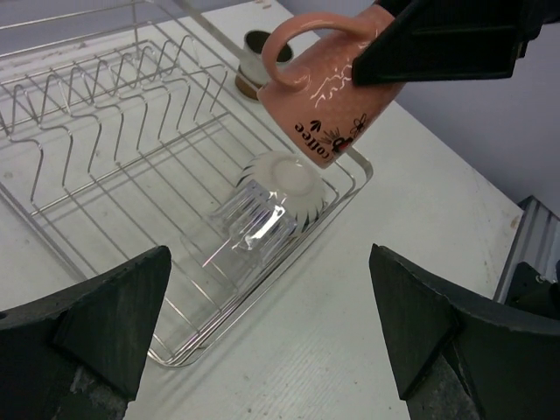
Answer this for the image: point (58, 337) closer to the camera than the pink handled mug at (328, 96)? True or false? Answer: True
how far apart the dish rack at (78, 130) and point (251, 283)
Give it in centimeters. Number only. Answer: 28.3
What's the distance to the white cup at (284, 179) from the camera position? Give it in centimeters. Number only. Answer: 38.4
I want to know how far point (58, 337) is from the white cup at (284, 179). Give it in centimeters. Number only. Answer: 32.0
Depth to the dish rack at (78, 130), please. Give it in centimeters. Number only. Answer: 41.5
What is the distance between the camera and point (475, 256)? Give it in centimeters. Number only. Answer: 55.4
